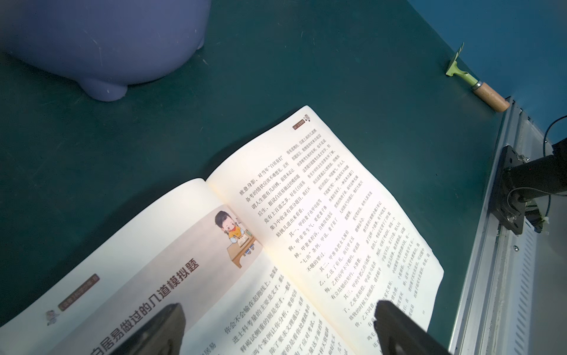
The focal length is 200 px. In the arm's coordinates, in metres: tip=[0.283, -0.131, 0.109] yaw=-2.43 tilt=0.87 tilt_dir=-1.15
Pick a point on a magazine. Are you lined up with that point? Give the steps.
Magazine: pixel (258, 263)
Going straight down, the gripper lands at: (254, 284)
Offset right in the picture ≈ 0.003 m
Offset up in the picture ≈ 0.014 m
Picture right, in the arm's axes = (cos(yaw), sin(yaw)) = (cos(-2.43), sin(-2.43)) = (-0.757, -0.653)
Picture up, in the arm's axes = (-sin(yaw), cos(yaw)) = (0.653, -0.757)
Move = offset right · picture right + offset up · picture up = 0.003 · (-0.757, -0.653) + 0.014 · (0.653, -0.757) = (0.007, -0.013) m
New position = tip + move = (0.283, -0.131) + (0.007, -0.013) = (0.290, -0.144) m
Distance to move = √(0.007² + (-0.013)²) = 0.015 m
Lined up (within 0.02 m)? 0.015 < 0.02, so yes
